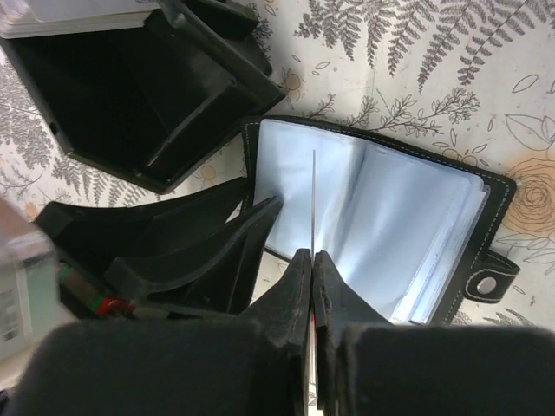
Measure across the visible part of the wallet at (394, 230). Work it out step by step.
Actual span ≈ 16.7 cm
Opposite edges: (250, 181), (517, 272)
Span in pixels = √((517 − 250)² + (272 − 181)²) = 282 px
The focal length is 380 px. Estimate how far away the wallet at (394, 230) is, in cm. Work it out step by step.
Depth = focal length × actual span ÷ span in pixels = 380 × 16.7 ÷ 282 = 22.5 cm
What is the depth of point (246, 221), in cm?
21.7
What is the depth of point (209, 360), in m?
0.032
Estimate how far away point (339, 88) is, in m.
0.222
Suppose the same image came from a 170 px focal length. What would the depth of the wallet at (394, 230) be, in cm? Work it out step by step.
Depth = focal length × actual span ÷ span in pixels = 170 × 16.7 ÷ 282 = 10.1 cm
